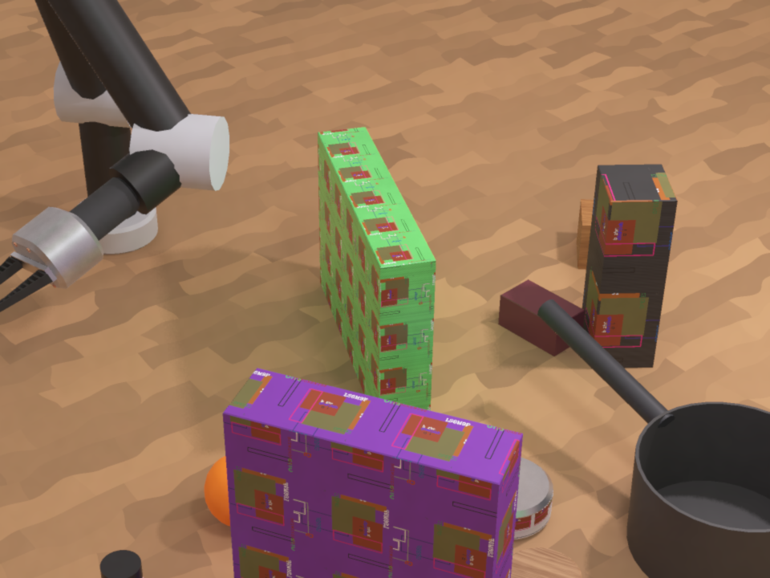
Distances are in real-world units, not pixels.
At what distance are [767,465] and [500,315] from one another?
13.99 inches

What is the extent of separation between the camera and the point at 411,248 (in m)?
1.306

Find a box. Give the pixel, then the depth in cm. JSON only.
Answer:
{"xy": [526, 319], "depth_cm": 150.2}

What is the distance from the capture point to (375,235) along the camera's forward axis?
1324mm

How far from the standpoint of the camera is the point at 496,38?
2177 millimetres

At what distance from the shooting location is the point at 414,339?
4.377ft

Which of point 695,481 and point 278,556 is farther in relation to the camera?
point 695,481

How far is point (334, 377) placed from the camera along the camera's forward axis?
1.459m

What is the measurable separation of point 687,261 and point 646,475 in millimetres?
435

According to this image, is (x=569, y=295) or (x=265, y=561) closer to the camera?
(x=265, y=561)

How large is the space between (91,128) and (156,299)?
0.206 metres

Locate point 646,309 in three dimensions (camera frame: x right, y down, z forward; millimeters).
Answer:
(268, 21, 1436)

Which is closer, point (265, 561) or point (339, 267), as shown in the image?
point (265, 561)

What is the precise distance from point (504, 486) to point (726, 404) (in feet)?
1.323

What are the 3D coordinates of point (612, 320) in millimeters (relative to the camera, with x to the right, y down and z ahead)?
(234, 33, 1442)

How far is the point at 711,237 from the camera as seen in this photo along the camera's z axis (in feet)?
5.571

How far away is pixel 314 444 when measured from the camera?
38.17 inches

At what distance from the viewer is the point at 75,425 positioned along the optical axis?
1390mm
